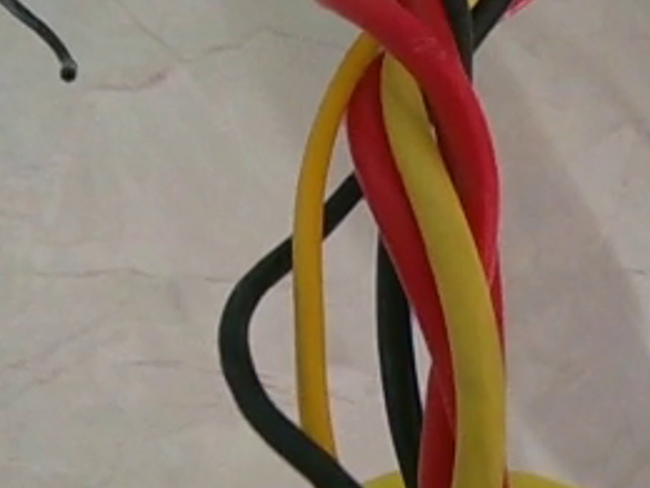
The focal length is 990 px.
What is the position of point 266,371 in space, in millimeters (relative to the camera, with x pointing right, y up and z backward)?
(-16, -36, -289)

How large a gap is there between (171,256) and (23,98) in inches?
2.22

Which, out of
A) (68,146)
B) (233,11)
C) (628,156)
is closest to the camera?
(68,146)

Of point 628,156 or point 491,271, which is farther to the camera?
point 628,156

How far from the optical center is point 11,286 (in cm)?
24.8

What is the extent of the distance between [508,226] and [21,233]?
189mm

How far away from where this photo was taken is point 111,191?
0.270m

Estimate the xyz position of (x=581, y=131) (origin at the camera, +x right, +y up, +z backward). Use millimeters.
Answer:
(112, 49, -420)

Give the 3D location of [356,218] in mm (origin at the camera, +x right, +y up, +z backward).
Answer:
(11, 8, -323)

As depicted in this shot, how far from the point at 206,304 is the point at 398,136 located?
0.217 meters

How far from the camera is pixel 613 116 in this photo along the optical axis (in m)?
0.440

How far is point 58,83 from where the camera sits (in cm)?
26.6

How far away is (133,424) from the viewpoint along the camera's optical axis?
0.859 feet

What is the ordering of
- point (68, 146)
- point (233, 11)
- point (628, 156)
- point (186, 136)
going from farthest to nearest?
point (628, 156) → point (233, 11) → point (186, 136) → point (68, 146)

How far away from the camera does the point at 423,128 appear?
70mm

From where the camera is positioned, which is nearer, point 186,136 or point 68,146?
point 68,146

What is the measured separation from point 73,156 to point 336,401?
0.346 ft

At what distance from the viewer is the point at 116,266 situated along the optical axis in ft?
0.874

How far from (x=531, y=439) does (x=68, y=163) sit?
7.60 inches

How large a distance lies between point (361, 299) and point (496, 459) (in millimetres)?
256

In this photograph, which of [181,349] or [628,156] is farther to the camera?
[628,156]

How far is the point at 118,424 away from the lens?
0.259 meters

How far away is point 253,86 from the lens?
30.7 cm
